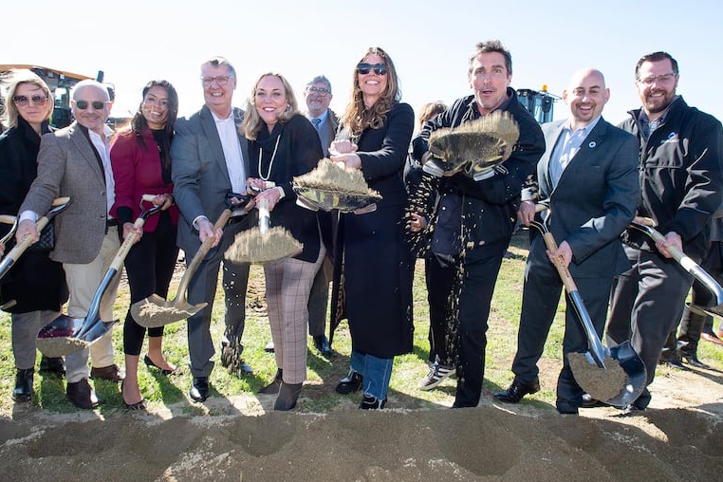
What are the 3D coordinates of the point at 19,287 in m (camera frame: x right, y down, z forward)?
(-2.07, 0.28, 3.10)

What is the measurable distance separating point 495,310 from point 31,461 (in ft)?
14.1

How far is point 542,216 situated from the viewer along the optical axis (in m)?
2.93

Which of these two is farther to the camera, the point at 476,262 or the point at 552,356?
the point at 552,356

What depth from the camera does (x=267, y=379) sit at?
3.57 metres

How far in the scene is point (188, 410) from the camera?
3.08 m

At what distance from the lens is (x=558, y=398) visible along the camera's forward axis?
291cm

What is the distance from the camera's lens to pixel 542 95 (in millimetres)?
10800

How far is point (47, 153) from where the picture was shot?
9.74ft

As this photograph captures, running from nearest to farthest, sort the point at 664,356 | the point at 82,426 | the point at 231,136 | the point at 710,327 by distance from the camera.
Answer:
the point at 82,426, the point at 231,136, the point at 664,356, the point at 710,327

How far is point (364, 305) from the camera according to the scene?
2880 millimetres

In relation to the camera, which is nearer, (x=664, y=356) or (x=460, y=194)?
(x=460, y=194)

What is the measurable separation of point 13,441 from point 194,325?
106 centimetres

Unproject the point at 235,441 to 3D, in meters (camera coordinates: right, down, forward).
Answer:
(-0.59, 0.95, 2.42)

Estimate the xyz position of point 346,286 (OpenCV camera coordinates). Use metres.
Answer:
(-0.08, 0.26, 2.94)

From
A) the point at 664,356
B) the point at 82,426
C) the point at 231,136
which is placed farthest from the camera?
the point at 664,356

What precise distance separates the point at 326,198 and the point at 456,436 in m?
1.30

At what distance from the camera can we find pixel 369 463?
7.21 ft

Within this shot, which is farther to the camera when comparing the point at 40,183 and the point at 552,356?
the point at 552,356

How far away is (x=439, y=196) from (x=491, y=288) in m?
0.60

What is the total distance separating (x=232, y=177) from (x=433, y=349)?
1769mm

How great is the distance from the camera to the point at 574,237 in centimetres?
256

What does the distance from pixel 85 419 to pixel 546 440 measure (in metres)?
2.50
